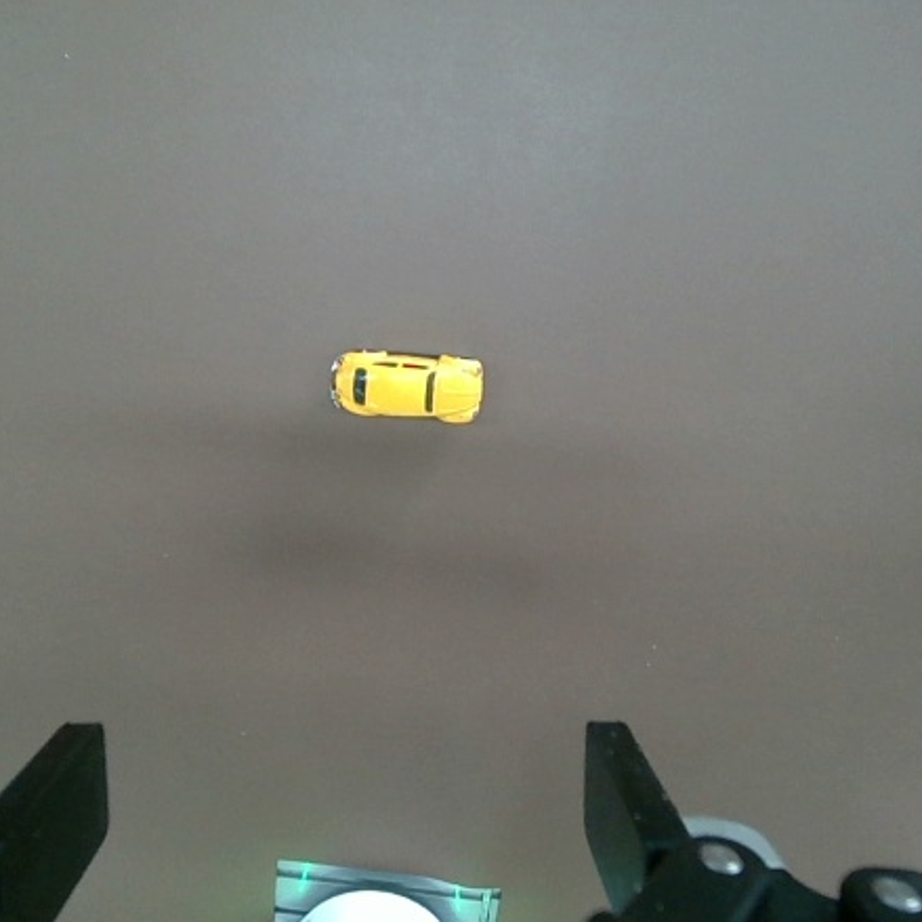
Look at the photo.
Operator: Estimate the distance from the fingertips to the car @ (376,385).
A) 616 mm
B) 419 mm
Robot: B
